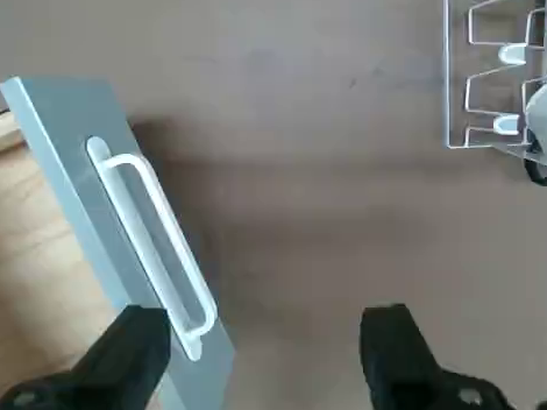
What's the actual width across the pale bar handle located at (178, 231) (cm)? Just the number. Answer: 4.1
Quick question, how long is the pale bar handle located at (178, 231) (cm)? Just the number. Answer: 16.7
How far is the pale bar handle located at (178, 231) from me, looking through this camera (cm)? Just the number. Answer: 37.3
